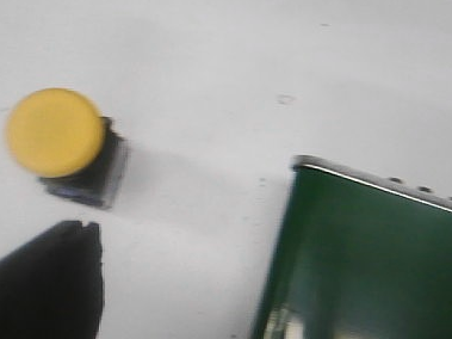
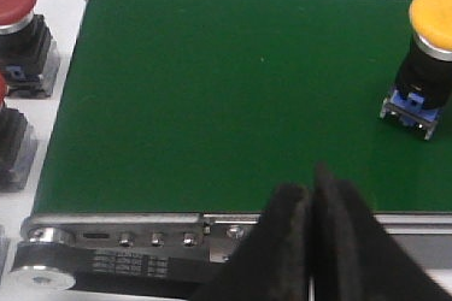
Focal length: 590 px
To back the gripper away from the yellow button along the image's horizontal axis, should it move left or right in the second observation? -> left
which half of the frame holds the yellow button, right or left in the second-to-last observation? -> left
